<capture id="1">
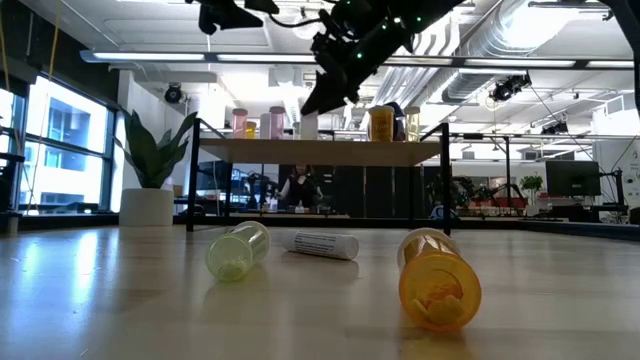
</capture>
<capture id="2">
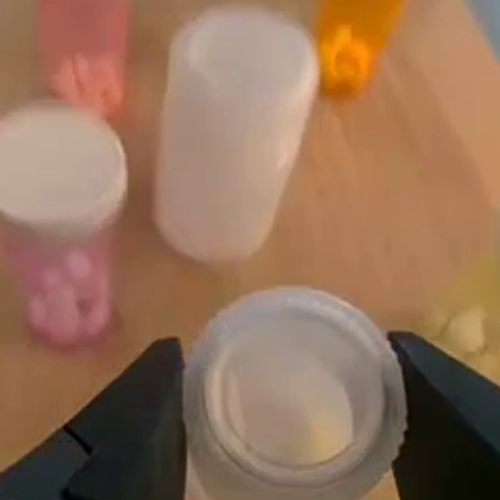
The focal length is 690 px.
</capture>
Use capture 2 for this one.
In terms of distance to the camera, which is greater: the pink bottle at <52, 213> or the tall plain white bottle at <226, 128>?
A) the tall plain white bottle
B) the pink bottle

A) the tall plain white bottle

